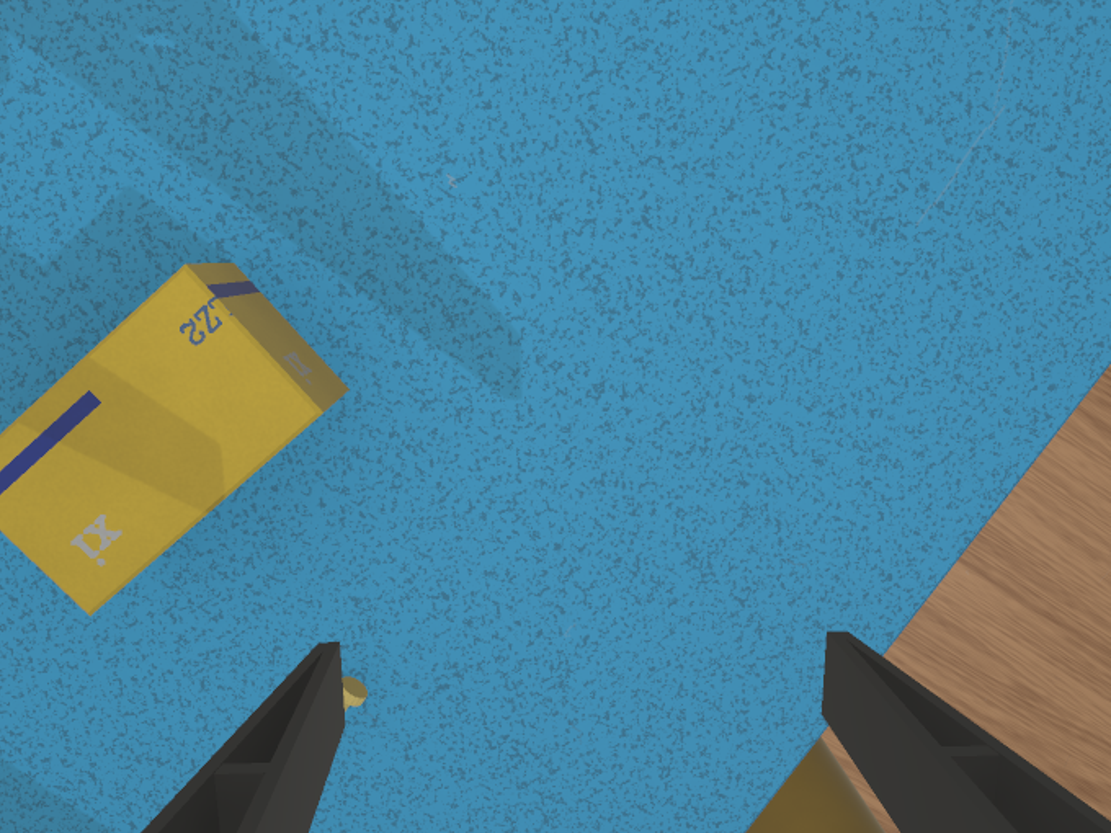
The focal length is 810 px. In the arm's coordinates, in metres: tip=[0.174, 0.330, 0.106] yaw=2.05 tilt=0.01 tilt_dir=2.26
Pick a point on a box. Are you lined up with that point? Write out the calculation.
Box: pixel (149, 432)
Going straight down, the gripper lands at: (554, 529)
Error right in the picture ≈ -0.077 m
Error up in the picture ≈ 0.031 m
Picture right, in the arm's axes = (cos(yaw), sin(yaw)) = (cos(2.05), sin(2.05)) = (-0.461, 0.887)
Picture up, in the arm's axes = (-sin(yaw), cos(yaw)) = (-0.887, -0.461)
Move = error right × picture right + error up × picture up = -0.077 × (-0.461, 0.887) + 0.031 × (-0.887, -0.461) = (0.008, -0.083) m
Target = tip + move = (0.174, 0.330) + (0.008, -0.083) = (0.182, 0.247) m
Length of the move = √(0.008² + (-0.083)²) = 0.083 m
Lined up (within 0.02 m)? 0.083 ≥ 0.02, so no
